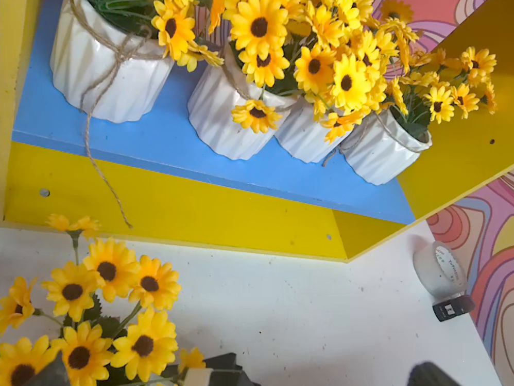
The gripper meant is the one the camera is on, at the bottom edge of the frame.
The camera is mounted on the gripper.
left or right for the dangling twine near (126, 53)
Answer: left
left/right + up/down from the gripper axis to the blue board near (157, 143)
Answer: 2.8 in left, 0.8 in down
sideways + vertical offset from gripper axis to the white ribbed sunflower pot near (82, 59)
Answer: 4.4 in left, 2.0 in up
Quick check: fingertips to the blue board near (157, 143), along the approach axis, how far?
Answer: approx. 9.0 in
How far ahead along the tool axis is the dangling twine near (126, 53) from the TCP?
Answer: approx. 7.6 in
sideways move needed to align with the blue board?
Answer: 2.8 in left
